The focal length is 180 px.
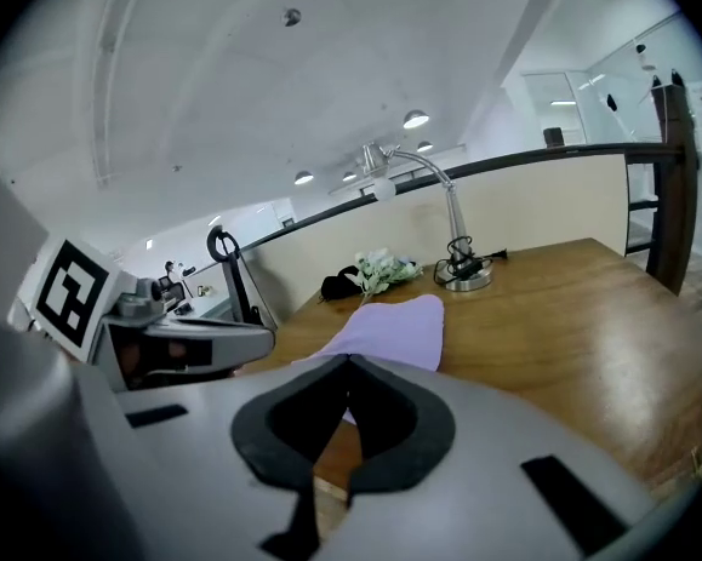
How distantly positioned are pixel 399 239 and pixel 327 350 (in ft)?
1.407

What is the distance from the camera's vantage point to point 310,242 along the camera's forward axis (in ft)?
2.505

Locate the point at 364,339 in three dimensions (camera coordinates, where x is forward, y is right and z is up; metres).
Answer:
(0.353, 0.026, -0.117)

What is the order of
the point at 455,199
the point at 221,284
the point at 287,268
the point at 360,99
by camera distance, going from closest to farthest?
1. the point at 455,199
2. the point at 287,268
3. the point at 221,284
4. the point at 360,99

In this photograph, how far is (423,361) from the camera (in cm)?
27.0

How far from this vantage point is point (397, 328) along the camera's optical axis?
34.9 cm

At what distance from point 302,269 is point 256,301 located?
58.7 centimetres

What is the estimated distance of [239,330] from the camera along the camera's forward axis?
138 mm

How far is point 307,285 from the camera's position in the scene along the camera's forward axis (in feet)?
2.921

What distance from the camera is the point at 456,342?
0.289m

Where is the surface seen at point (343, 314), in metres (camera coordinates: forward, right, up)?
(0.512, -0.021, -0.096)

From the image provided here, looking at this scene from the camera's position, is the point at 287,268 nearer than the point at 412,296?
No

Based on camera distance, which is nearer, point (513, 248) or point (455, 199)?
point (455, 199)

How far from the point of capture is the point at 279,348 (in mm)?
461

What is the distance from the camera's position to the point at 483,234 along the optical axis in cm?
47.5

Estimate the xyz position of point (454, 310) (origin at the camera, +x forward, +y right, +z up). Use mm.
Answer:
(362, 221, -68)

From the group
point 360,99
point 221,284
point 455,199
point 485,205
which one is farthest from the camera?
point 360,99

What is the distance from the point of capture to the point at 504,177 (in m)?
0.376

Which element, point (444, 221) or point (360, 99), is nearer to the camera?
point (444, 221)

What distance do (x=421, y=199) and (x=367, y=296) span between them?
340 millimetres

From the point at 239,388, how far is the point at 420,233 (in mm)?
599

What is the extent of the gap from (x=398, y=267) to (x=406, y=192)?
24.1cm

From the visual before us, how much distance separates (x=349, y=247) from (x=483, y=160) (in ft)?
1.810
